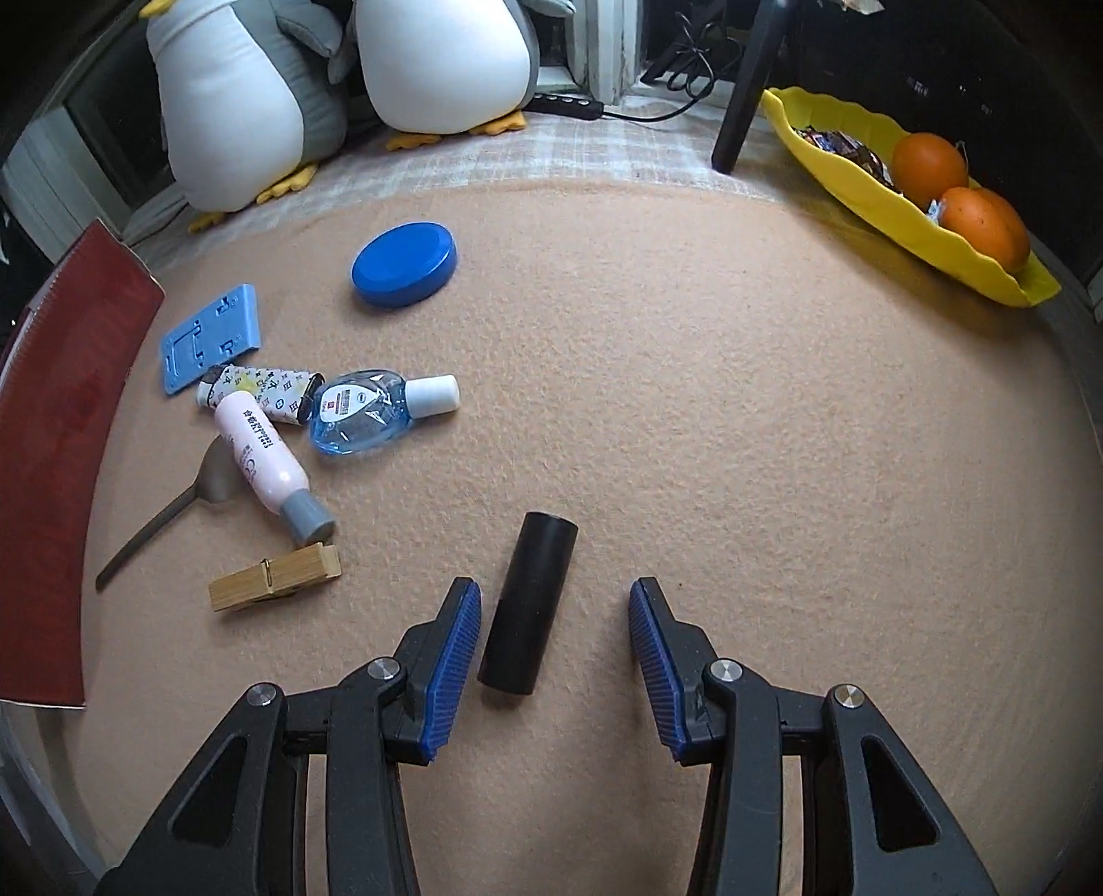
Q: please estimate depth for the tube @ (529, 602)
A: Roughly 4.5 in.
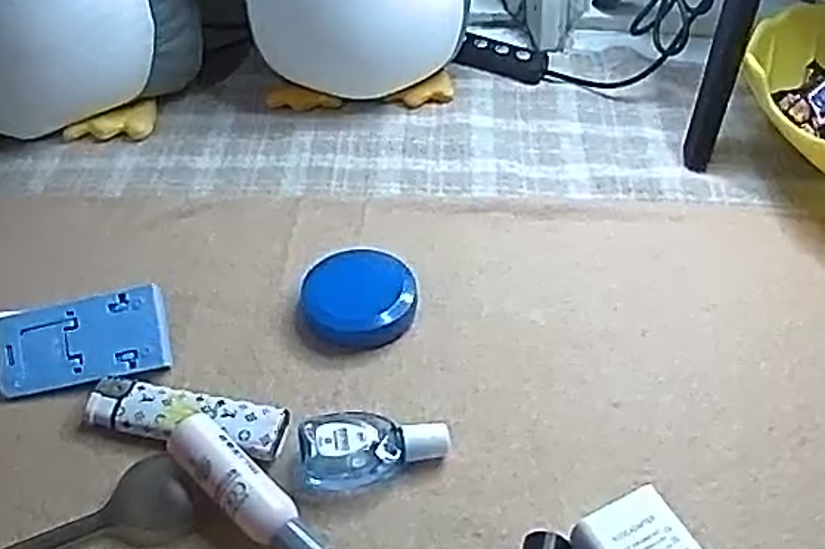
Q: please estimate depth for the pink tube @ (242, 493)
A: Roughly 12.4 in.
